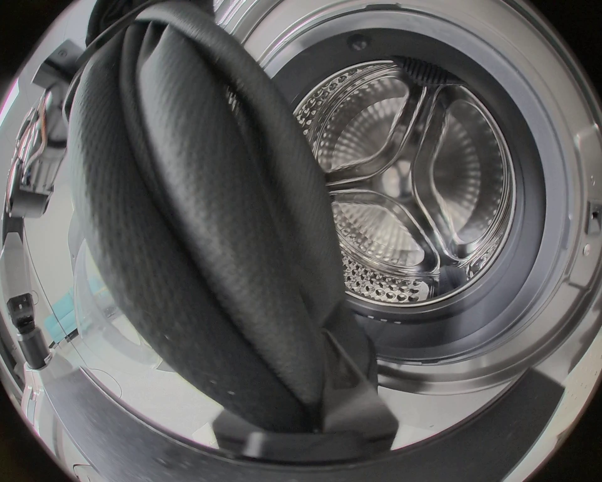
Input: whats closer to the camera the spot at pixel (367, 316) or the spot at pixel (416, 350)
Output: The spot at pixel (416, 350)
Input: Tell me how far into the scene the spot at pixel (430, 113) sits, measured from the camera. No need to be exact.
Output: ~21cm
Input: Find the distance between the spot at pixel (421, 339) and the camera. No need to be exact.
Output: ~13cm
